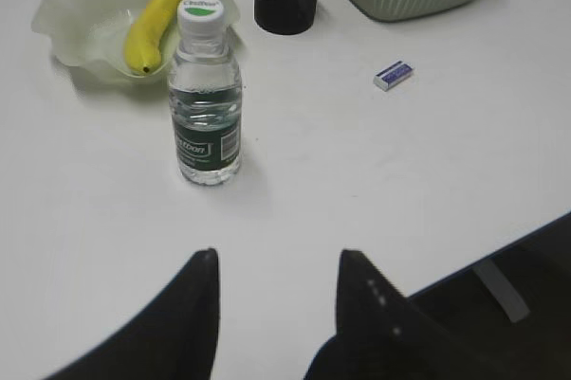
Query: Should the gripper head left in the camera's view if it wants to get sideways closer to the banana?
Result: Yes.
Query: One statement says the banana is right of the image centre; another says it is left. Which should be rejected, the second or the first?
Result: The first.
